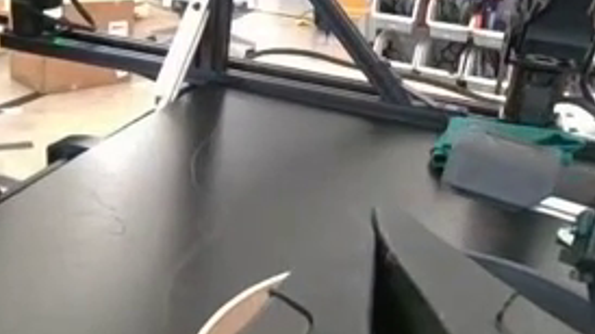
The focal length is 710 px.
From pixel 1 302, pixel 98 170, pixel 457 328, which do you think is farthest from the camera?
pixel 98 170

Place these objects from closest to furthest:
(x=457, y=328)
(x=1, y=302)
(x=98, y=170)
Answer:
(x=457, y=328) < (x=1, y=302) < (x=98, y=170)

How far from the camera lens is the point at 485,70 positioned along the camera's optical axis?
2202 millimetres

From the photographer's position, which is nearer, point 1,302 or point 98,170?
point 1,302

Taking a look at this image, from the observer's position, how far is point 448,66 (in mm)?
2260

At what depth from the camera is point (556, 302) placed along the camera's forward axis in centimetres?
31.8

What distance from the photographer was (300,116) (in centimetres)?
73.8

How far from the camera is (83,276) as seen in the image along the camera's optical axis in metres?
0.427

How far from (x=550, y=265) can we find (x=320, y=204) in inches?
6.81

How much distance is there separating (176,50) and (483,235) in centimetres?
38.1

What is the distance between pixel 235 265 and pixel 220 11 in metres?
0.397

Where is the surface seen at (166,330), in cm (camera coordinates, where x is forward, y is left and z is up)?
(38.8, 7.2, -8.9)

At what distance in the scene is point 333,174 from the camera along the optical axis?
60.3cm

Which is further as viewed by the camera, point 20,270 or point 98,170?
point 98,170

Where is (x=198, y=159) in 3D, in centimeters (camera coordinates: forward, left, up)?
(60.3, 8.5, 0.8)

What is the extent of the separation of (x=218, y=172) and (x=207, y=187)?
31 millimetres

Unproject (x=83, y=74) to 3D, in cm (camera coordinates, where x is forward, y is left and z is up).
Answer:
(328.3, 101.6, 44.2)

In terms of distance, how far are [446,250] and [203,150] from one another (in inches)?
21.58

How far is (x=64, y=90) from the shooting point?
3251 mm

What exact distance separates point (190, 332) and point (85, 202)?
0.171 metres

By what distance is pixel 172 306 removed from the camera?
409mm

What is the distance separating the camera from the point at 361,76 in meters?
0.833

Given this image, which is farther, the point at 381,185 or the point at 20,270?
the point at 381,185
